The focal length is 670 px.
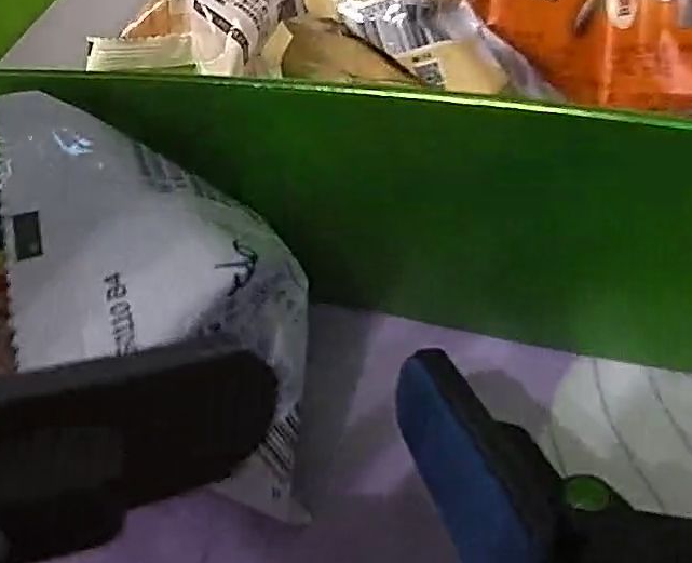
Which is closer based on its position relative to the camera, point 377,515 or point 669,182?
point 669,182

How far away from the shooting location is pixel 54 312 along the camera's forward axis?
0.312 ft

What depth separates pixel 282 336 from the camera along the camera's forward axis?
12.2 centimetres

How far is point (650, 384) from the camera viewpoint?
137 millimetres

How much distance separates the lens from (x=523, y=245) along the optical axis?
0.12 metres

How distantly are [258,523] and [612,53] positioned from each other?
5.45 inches

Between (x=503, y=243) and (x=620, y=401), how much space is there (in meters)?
0.05

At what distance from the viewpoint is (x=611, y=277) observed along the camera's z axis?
117mm

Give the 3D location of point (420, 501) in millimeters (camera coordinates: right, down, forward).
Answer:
(17, 46, 134)

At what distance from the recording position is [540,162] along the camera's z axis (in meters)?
0.10

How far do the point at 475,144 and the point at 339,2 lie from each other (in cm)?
8.0

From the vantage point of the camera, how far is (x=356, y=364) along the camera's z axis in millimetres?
155

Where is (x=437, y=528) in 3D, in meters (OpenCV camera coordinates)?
(0.021, 0.051, 0.130)

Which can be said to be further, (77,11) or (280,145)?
(77,11)

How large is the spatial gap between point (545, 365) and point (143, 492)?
4.02 inches

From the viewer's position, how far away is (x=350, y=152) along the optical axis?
0.11 meters

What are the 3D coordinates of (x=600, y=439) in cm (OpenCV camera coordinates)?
(5.6, 3.4, 13.3)

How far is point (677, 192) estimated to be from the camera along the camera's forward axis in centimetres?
9.4

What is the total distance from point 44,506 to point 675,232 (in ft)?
0.32

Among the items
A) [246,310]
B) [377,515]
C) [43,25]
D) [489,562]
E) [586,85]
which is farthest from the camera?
[43,25]

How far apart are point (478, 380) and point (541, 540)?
0.233 ft

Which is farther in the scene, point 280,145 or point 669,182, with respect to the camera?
point 280,145

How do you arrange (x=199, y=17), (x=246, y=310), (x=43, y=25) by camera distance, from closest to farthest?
(x=246, y=310), (x=199, y=17), (x=43, y=25)
